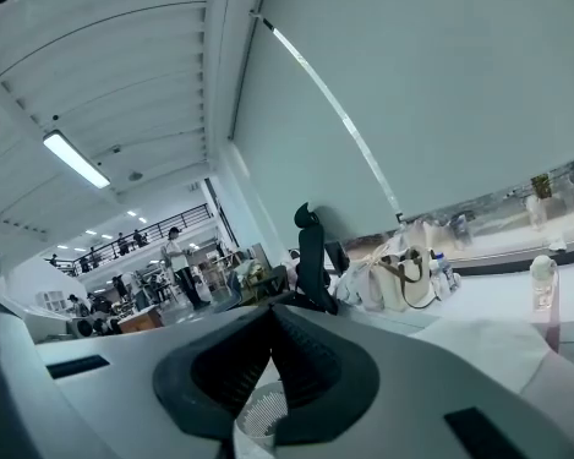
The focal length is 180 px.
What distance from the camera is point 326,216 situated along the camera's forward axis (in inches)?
56.21

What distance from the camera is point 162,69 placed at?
1.20m

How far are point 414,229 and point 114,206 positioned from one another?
14.257 feet

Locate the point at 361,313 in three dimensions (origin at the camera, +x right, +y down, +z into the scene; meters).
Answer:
(0.520, 0.587, 1.199)

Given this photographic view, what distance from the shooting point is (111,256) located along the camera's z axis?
395.1cm

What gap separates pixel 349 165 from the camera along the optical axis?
3.353 feet

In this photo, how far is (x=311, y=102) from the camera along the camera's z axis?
101.3 cm

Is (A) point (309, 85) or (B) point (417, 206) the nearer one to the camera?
(B) point (417, 206)

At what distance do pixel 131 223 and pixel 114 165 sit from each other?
279.9 centimetres

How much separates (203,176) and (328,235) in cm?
292.7

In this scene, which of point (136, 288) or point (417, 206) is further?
point (136, 288)

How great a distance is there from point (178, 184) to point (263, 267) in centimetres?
233.4

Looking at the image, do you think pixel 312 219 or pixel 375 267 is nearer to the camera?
pixel 375 267

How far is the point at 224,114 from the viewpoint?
6.591ft

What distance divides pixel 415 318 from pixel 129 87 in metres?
2.88

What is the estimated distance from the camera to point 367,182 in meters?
0.97

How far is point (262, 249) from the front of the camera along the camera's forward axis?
2.79 meters

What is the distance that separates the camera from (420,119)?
58.6cm

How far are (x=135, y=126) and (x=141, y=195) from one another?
158.7cm

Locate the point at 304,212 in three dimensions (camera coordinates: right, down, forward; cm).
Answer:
(12.9, -12.7, 137.3)

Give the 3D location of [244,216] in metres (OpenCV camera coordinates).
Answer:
(-0.676, -0.209, 2.851)

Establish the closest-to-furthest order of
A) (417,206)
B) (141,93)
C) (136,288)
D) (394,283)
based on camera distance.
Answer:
(417,206) < (394,283) < (141,93) < (136,288)

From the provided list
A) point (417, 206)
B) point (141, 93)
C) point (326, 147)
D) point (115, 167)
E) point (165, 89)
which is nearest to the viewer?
point (417, 206)
